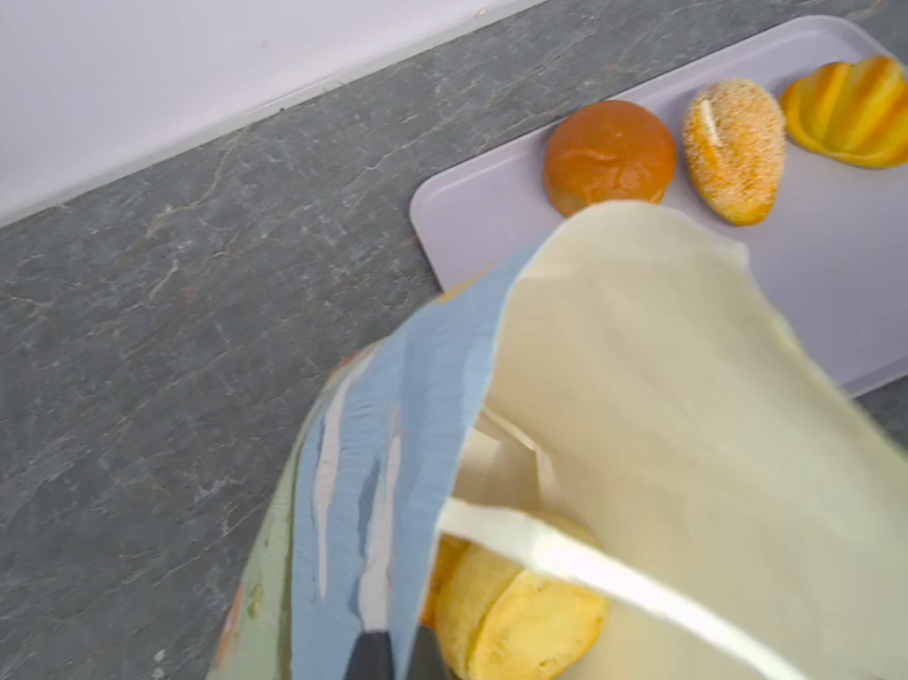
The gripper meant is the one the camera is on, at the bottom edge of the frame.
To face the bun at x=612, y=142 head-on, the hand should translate 17 cm to the right and 1 cm up.
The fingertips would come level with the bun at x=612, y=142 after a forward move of 37 cm.
